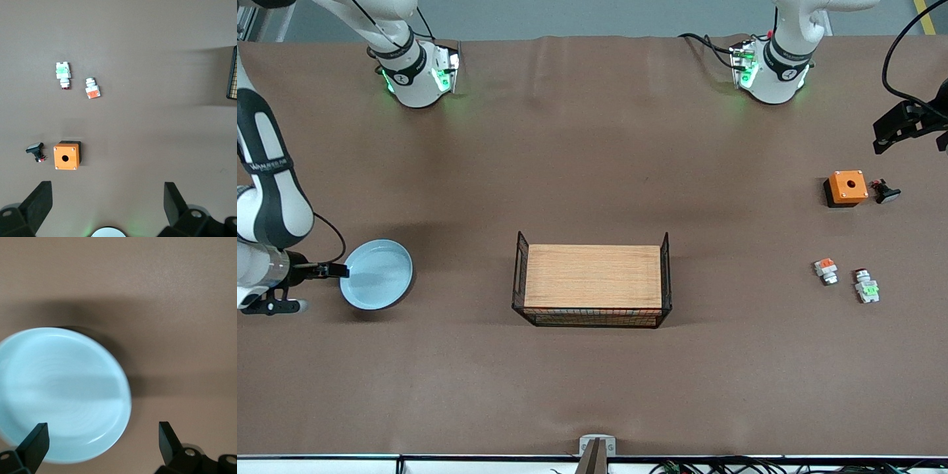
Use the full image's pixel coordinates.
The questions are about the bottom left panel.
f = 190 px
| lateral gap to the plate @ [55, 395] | 6.4 cm left |
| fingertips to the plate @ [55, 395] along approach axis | 7.7 cm |
